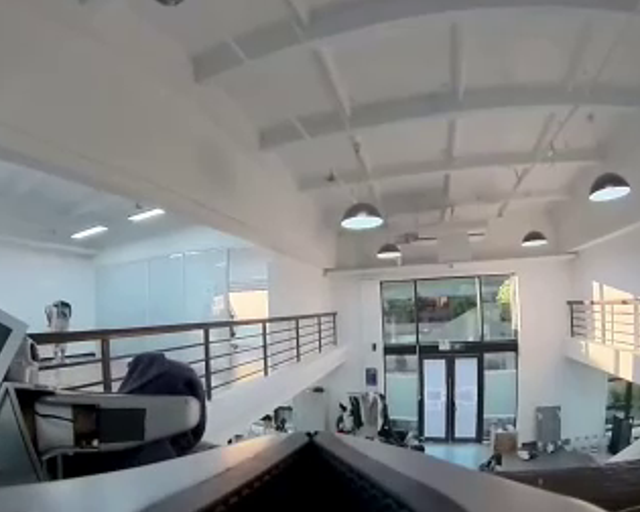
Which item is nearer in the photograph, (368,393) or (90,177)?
(90,177)

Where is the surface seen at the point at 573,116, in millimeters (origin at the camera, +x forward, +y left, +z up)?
(2981, -3058, 1786)

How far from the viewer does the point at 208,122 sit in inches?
117.62

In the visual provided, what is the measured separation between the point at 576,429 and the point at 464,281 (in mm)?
4277

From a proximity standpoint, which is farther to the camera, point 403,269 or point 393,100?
point 403,269

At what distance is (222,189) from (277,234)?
1348 mm

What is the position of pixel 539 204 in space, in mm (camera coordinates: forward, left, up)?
(5470, -4441, 1154)

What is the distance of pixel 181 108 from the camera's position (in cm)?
261.8

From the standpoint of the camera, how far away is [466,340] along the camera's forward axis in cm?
616.8

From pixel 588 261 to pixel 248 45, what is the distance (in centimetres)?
642.8

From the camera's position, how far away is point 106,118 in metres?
1.883

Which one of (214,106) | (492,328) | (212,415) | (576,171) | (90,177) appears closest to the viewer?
(90,177)

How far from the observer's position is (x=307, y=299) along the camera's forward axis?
574.9cm

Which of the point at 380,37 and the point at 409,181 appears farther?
the point at 409,181

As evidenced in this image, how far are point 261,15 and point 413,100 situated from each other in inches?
72.63

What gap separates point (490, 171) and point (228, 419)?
5007 millimetres

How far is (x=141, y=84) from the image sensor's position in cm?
215.3

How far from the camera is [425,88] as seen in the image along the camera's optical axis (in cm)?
306.4

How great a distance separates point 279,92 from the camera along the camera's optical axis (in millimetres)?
3153

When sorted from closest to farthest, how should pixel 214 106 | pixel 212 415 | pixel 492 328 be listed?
1. pixel 212 415
2. pixel 214 106
3. pixel 492 328

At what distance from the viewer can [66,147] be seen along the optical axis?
1590 millimetres

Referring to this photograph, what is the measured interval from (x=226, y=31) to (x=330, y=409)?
6.943 meters

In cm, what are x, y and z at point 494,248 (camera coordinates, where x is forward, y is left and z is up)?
(589.1, -363.1, 21.2)
